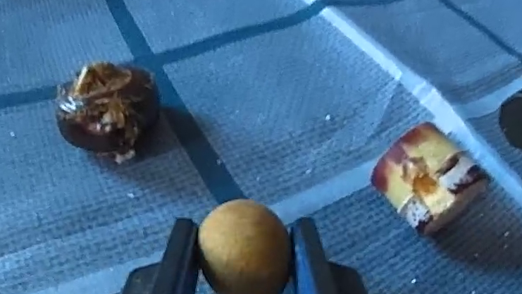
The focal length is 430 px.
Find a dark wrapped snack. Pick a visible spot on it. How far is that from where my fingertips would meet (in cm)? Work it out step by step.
Where the fingertips would meet: pixel (242, 234), depth: about 13.1 cm
Dark wrapped snack: pixel (108, 113), depth: about 15.2 cm
Ahead = object depth - fingertip depth = 15.2 - 13.1 = 2.1 cm
Right of the fingertips: about -4.9 cm
Down from the fingertips: about -3.8 cm
Distance = sqrt(ahead^2 + right^2 + down^2) = sqrt(2.1^2 + (-4.9)^2 + (-3.8)^2) = 6.5 cm
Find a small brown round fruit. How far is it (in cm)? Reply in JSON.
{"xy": [244, 262], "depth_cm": 10.3}
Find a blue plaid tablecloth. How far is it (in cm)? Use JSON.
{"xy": [256, 7], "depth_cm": 24.5}
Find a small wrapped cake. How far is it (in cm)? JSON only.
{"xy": [429, 187], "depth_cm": 13.1}
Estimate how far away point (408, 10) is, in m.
0.255
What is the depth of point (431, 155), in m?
0.133
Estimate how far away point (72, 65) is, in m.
0.206
